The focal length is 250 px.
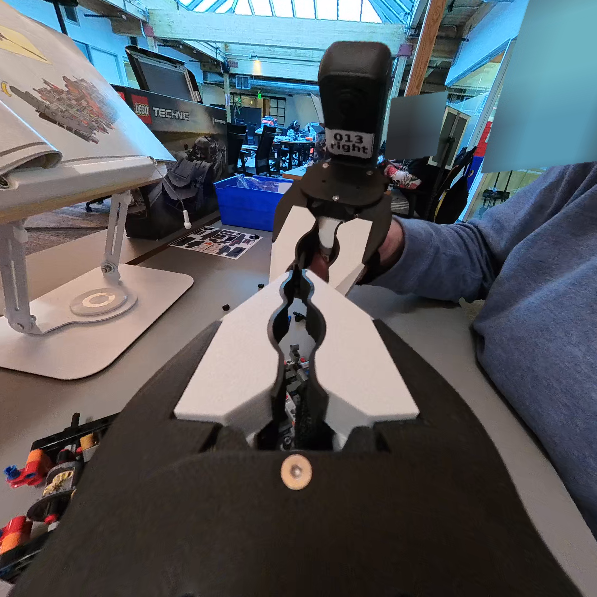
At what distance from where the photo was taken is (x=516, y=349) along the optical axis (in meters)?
0.27

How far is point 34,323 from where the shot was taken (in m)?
0.28

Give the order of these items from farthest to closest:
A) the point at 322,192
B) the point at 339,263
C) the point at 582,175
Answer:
the point at 582,175 → the point at 322,192 → the point at 339,263

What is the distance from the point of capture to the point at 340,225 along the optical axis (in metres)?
0.20

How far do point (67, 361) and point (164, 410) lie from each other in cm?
28.8

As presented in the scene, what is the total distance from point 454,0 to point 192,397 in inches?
278.08

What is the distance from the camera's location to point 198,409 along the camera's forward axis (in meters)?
0.06

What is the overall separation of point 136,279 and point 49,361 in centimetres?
17.3

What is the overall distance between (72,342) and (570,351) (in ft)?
1.64

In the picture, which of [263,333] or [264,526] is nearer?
[264,526]

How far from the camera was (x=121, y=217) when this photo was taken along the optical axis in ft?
1.14

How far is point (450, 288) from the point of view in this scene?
1.244ft

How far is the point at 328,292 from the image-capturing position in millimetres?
111

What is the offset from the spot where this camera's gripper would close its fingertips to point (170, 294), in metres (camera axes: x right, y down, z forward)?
(-0.194, 0.009, 0.227)

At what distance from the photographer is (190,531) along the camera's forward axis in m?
0.04

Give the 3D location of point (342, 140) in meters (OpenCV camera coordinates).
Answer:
(0.036, -0.128, 0.203)

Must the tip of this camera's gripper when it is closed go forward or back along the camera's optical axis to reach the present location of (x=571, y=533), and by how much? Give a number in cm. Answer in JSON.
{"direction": "forward", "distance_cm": 3.5}

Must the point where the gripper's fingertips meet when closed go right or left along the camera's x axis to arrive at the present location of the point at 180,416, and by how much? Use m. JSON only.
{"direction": "left", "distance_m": 0.030}

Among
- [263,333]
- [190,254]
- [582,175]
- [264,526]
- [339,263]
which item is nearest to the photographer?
[264,526]

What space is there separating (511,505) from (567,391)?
0.842 feet

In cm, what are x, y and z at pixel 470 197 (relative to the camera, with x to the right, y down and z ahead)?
(258.9, -152.1, 377.5)

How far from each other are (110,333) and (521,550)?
0.37 metres

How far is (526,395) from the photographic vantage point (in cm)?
24.5

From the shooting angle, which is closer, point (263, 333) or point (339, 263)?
point (263, 333)

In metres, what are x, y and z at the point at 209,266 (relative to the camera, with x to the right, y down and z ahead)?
(-0.168, -0.060, 0.472)

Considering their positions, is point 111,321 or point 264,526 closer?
point 264,526

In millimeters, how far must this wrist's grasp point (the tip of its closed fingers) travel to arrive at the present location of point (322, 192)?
98
